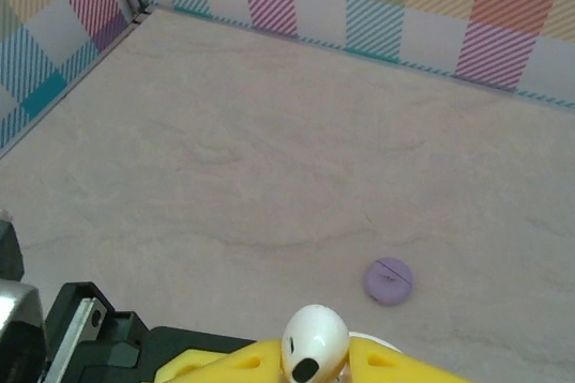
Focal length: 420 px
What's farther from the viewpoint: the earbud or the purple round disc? The purple round disc, it's more distant.
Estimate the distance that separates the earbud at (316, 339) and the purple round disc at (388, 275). approx 370 millimeters
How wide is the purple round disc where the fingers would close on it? It's about 49 millimeters across.
